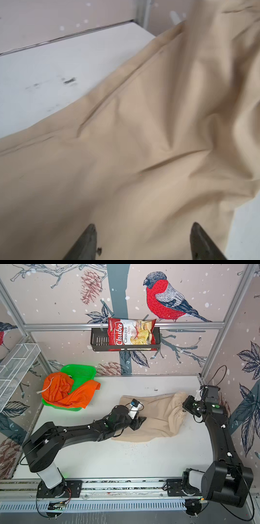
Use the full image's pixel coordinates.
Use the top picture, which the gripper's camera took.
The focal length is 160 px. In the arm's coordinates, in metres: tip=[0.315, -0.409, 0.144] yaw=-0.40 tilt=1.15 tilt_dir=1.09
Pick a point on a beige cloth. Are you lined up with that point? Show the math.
Beige cloth: at (137, 145)
Spot straight below the gripper: (122, 254)
Offset right in the picture ≈ 0.014 m
Offset up in the picture ≈ 0.133 m
Picture right, in the arm's axes = (cos(yaw), sin(yaw)) = (cos(-0.40), sin(-0.40)) = (0.921, -0.389)
Picture up, in the arm's axes = (-sin(yaw), cos(yaw)) = (0.389, 0.921)
Move = offset right × picture right + offset up × picture up = 0.014 × (0.921, -0.389) + 0.133 × (0.389, 0.921) = (0.065, 0.117) m
New position = tip + move = (0.315, -0.409) + (0.065, 0.117) = (0.380, -0.292) m
Distance to move = √(0.065² + 0.117²) = 0.134 m
Lined up (within 0.02 m)? 0.134 ≥ 0.02, so no
